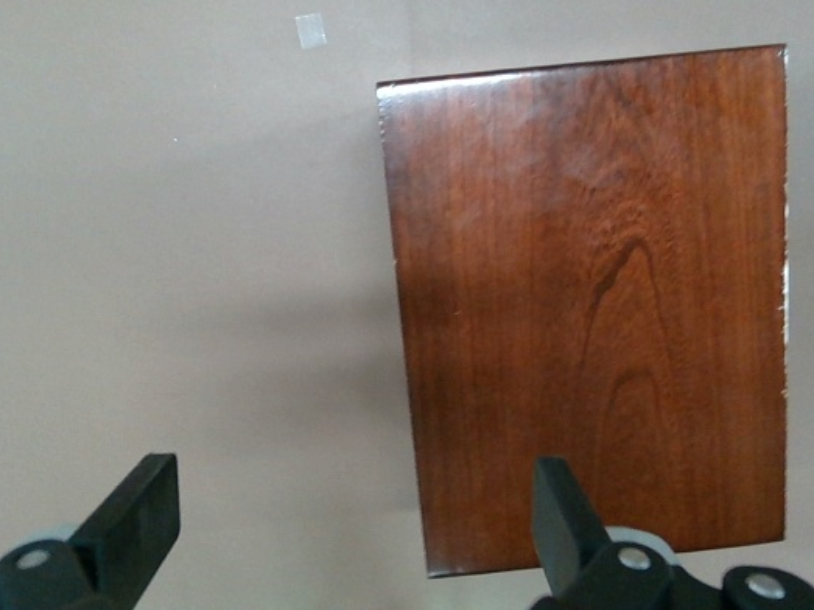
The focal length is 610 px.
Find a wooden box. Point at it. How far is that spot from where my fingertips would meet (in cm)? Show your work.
Where the fingertips would meet: pixel (357, 471), depth ≈ 16.4 cm
Wooden box: pixel (595, 307), depth ≈ 39.3 cm
Ahead = object depth - fingertip depth = 39.3 - 16.4 = 22.9 cm
Right of the fingertips ≈ 14.1 cm
Down from the fingertips ≈ -2.0 cm
Total distance = √(ahead² + right² + down²) = √(22.9² + 14.1² + (-2.0)²) = 27.0 cm
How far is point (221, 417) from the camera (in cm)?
62.2
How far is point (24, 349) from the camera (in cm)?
60.9
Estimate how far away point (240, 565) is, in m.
0.648
